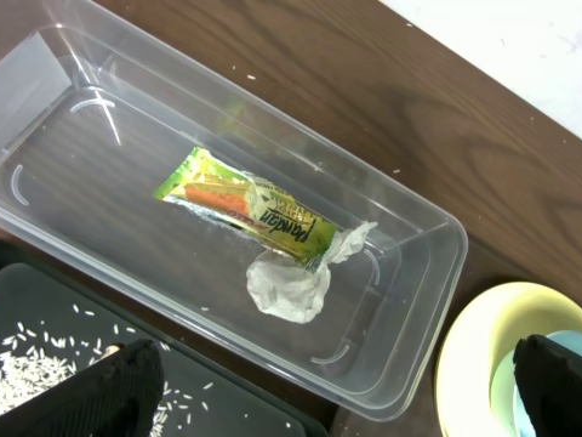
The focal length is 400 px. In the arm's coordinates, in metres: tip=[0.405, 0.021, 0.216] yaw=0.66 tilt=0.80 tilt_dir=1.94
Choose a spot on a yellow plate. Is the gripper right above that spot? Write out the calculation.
Yellow plate: pixel (518, 310)
Where the gripper would land: (263, 349)
Gap right in the image: about 0.234 m
Gap up in the image: about 0.032 m
Image right, in the arm's axes = (cos(yaw), sin(yaw)) = (cos(0.66), sin(0.66)) = (0.790, 0.613)
Image up, in the arm's axes = (-sin(yaw), cos(yaw)) = (-0.613, 0.790)
Move = gap right * image right + gap up * image up = 0.234 * (0.790, 0.613) + 0.032 * (-0.613, 0.790) = (0.165, 0.169) m
Goal = tip + move = (0.405, 0.021) + (0.165, 0.169) = (0.570, 0.190) m
Distance to move = sqrt(0.165^2 + 0.169^2) = 0.236 m
Lined up (within 0.02 m)? 0.236 >= 0.02, so no
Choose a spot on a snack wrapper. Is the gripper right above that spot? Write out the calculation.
Snack wrapper: pixel (245, 202)
Where the gripper would land: (263, 349)
Gap right in the image: about -0.013 m
Gap up in the image: about 0.105 m
Image right, in the arm's axes = (cos(yaw), sin(yaw)) = (cos(0.66), sin(0.66)) = (0.790, 0.613)
Image up, in the arm's axes = (-sin(yaw), cos(yaw)) = (-0.613, 0.790)
Move = gap right * image right + gap up * image up = -0.013 * (0.790, 0.613) + 0.105 * (-0.613, 0.790) = (-0.075, 0.075) m
Goal = tip + move = (0.405, 0.021) + (-0.075, 0.075) = (0.330, 0.096) m
Distance to move = sqrt((-0.075)^2 + 0.075^2) = 0.106 m
Lined up (within 0.02 m)? 0.106 >= 0.02, so no
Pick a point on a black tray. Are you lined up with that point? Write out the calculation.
Black tray: pixel (9, 290)
Where the gripper would land: (263, 349)
Gap right in the image: about -0.165 m
Gap up in the image: about 0.036 m
Image right, in the arm's axes = (cos(yaw), sin(yaw)) = (cos(0.66), sin(0.66)) = (0.790, 0.613)
Image up, in the arm's axes = (-sin(yaw), cos(yaw)) = (-0.613, 0.790)
Move = gap right * image right + gap up * image up = -0.165 * (0.790, 0.613) + 0.036 * (-0.613, 0.790) = (-0.152, -0.073) m
Goal = tip + move = (0.405, 0.021) + (-0.152, -0.073) = (0.253, -0.052) m
Distance to move = sqrt((-0.152)^2 + (-0.073)^2) = 0.169 m
Lined up (within 0.02 m)? 0.169 >= 0.02, so no
